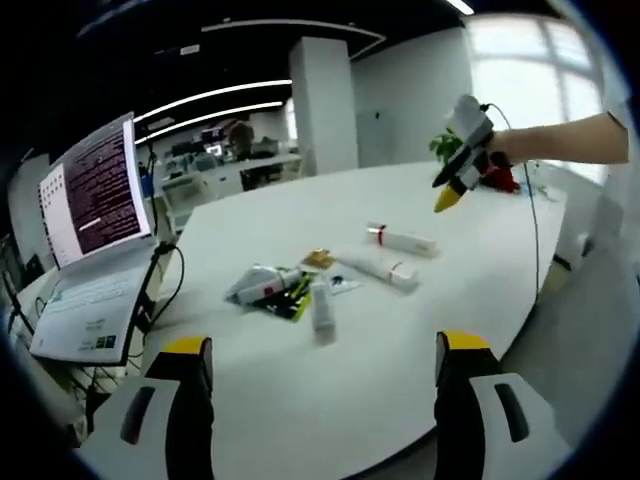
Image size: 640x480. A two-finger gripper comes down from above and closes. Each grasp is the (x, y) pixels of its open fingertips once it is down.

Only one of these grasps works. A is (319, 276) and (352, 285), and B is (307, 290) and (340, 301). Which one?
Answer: B

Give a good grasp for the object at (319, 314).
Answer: [[306, 306], [337, 303]]

